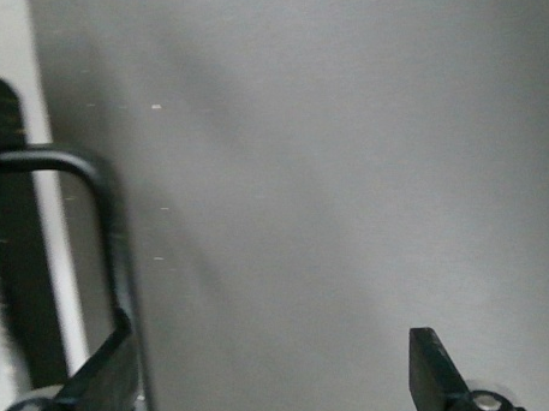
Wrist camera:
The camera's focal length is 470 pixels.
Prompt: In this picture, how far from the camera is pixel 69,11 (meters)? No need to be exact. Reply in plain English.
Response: That's 0.27 m.

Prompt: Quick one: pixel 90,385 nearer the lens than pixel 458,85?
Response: yes

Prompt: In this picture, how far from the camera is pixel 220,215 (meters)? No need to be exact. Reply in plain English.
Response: 0.30 m or so.

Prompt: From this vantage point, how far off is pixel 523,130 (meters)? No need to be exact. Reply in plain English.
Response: 0.29 m, roughly.

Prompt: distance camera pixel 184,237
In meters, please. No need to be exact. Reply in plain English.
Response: Looks like 0.31 m.

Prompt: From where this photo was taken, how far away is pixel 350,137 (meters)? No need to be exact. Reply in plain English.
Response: Roughly 0.29 m.

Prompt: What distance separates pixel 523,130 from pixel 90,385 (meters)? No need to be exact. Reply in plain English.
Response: Around 0.28 m.

